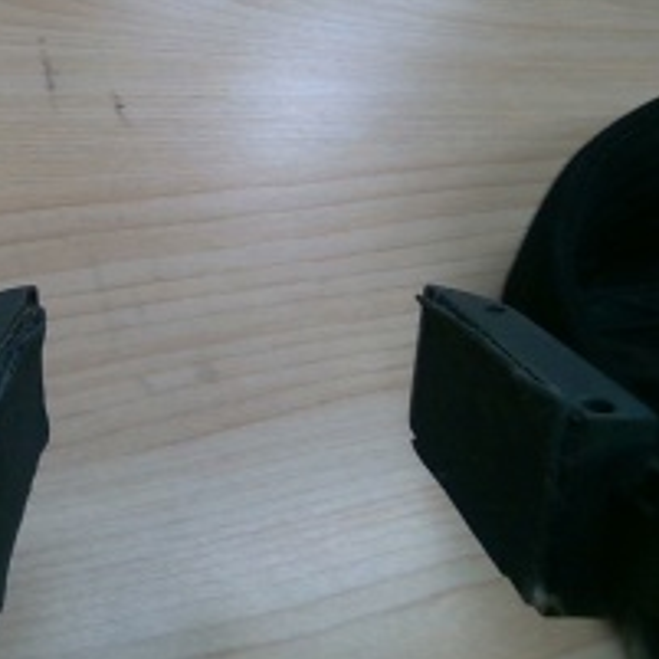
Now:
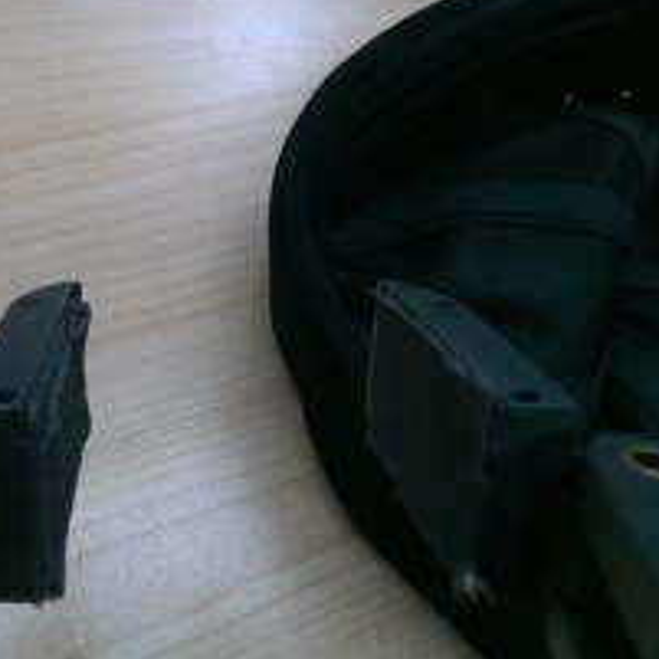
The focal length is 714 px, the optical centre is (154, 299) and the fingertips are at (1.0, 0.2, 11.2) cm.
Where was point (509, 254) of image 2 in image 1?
out of view
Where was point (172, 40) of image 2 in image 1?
[368, 96]
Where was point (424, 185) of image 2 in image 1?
out of view
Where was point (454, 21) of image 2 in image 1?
out of view
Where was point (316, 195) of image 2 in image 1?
[564, 273]
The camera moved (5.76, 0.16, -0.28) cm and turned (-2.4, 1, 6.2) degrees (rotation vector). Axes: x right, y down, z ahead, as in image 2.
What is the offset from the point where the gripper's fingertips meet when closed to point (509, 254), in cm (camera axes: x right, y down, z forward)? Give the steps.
Same point in image 1: out of view, so can't triangulate
Depth by eye ≈ 17.4 cm
Right of the camera = (x − centre x) × depth ÷ focal length = (509 − 154) × 17.4 ÷ 714 = 8.7 cm
Down from the camera = (y − centre y) × depth ÷ focal length = (254 − 299) × 17.4 ÷ 714 = -1.1 cm
From the fingertips = (right, down, depth) − fingertips = (8.7, -1.1, 17.4) − (1.0, 0.2, 11.2) = (7.7, -1.3, 6.2) cm
Is that point where the fingertips would close? no
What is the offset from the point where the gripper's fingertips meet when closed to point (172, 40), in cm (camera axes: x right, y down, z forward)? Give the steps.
Same point in image 1: (368, 96)
Lens distortion: small
Corrected for the turn = (368, 96) rotated by (2.4, -1, -6.2) degrees = (332, 43)
Shift in x = 332 − 172 = 160 px
Pixels from centre = 332 − 154 = 178 px
Depth = (focal length × move right − pixels from centre × move ahead) ÷ shift = (714 × 5.76 − 178 × (-0.28)) ÷ 160 = (4112.64 − (-49.84)) ÷ 160 = 4162.48 ÷ 160 = 26.0 cm
Right of the camera = (x − centre x) × depth ÷ focal length = (172 − 154) × 26.0 ÷ 714 = 0.7 cm
Down from the camera = (y − centre y) × depth ÷ focal length = (40 − 299) × 26.0 ÷ 714 = -9.4 cm
From the fingertips = (right, down, depth) − fingertips = (0.7, -9.4, 26.0) − (1.0, 0.2, 11.2) = (-0.3, -9.6, 14.8) cm
Is that point where the fingertips would close? no
